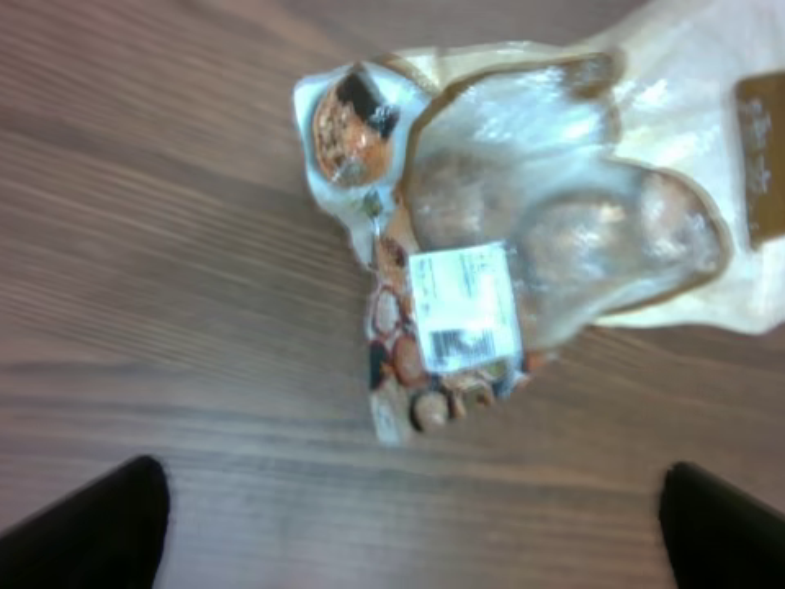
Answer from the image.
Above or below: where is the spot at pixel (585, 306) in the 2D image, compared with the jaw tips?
above

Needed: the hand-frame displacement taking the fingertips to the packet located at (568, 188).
right: 54 millimetres, up: 22 millimetres, forward: 134 millimetres

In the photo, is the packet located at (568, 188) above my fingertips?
yes

